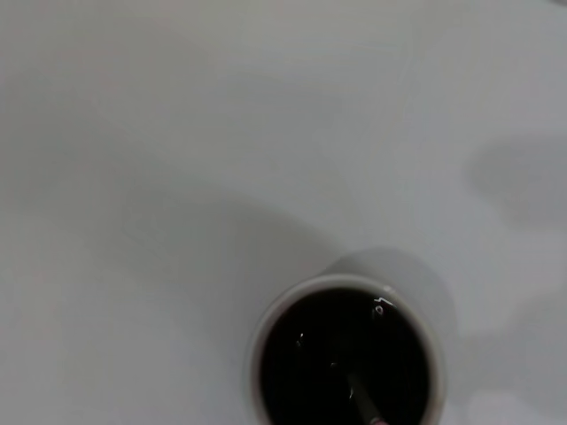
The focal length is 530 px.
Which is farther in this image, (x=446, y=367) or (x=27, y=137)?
(x=27, y=137)

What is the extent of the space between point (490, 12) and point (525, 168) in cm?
10.5

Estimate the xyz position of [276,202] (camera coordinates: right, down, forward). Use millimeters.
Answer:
(-8, -7, 322)

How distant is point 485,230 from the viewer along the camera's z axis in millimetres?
305

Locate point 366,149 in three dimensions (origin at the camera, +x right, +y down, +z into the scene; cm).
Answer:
(4.7, -3.9, 32.5)

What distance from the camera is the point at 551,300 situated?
11.44 inches

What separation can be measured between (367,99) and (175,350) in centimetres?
18.8

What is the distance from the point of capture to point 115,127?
34.7cm

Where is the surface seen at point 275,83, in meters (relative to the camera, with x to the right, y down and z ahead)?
(-0.009, -0.083, 0.344)

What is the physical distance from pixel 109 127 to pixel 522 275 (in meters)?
0.264

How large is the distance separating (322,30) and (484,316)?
20.3 cm

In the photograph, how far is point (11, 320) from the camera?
31.8 cm

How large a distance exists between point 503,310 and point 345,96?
15.6 centimetres

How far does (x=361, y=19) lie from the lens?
1.149ft

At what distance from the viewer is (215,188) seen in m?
0.328

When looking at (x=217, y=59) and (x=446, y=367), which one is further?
(x=217, y=59)

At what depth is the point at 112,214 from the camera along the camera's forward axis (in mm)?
330

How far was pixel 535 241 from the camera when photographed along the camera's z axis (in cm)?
30.0

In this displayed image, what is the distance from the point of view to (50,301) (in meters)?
0.319

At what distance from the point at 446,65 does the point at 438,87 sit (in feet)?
0.052
